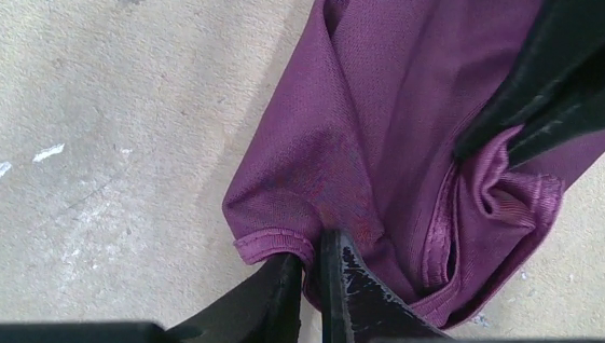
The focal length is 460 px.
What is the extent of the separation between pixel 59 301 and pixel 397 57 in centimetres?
13.0

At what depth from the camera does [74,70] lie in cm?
14.4

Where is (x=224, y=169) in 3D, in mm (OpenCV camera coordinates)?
(-24, -1, 150)

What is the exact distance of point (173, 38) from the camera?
144 mm

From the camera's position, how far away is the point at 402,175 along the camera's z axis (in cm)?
14.8

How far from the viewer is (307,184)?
5.56 inches

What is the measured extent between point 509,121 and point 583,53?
2.8 centimetres

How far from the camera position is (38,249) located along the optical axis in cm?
15.1

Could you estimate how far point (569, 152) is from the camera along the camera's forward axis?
0.152m

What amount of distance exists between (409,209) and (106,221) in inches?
3.78

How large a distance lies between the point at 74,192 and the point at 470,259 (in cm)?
12.9

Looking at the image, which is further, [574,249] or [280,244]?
[574,249]

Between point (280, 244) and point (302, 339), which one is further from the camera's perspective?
point (302, 339)

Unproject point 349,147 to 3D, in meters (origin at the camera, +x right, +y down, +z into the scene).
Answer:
(0.014, -0.007, 0.138)

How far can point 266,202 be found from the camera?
14.0 cm

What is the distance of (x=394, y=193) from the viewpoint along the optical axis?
5.85 inches

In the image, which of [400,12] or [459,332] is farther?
[459,332]

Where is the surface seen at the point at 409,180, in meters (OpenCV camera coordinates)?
(0.035, 0.003, 0.149)

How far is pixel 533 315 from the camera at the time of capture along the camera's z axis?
0.531 ft

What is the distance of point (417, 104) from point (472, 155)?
0.080 ft

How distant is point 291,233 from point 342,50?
0.057 metres
